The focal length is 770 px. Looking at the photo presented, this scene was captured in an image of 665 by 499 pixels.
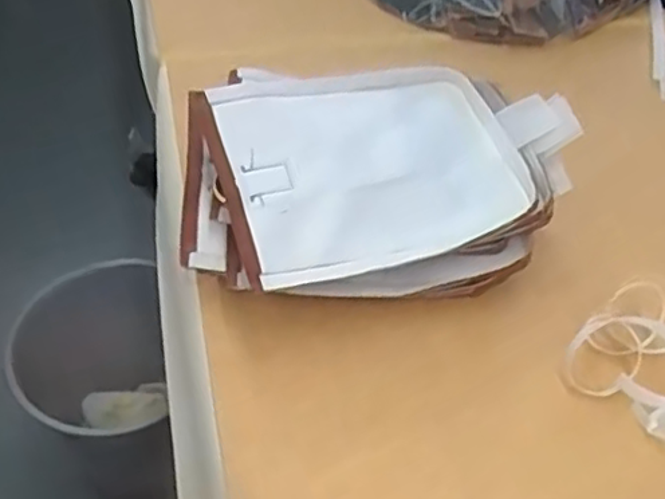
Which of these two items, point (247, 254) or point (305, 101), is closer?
point (247, 254)

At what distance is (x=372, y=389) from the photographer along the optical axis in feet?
1.362

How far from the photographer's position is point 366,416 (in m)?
0.405

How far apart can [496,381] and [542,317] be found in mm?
59

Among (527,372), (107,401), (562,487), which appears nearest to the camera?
(562,487)

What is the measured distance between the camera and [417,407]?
0.409m

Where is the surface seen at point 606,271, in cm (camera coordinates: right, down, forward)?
(17.6, 1.4, 48.9)

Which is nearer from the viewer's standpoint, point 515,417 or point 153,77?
point 515,417

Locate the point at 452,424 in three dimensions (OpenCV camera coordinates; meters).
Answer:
(0.064, 0.093, 0.405)

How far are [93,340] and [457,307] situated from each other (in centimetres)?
76.8

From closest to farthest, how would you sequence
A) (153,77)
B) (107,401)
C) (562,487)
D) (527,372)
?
(562,487), (527,372), (153,77), (107,401)

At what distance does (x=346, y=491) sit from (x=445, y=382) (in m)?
0.082

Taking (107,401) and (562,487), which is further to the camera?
(107,401)

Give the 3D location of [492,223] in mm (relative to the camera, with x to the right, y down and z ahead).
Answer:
(91, -15, 432)

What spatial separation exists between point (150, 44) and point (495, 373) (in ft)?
1.240

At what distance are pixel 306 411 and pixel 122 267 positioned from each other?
2.267 ft

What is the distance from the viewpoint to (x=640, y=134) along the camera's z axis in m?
0.571

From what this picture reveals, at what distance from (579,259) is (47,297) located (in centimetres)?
77.3

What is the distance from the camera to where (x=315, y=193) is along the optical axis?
0.426 metres

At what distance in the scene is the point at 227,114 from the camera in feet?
1.407

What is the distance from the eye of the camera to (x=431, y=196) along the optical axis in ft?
1.452

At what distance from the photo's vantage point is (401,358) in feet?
1.402

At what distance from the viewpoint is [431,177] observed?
0.449m
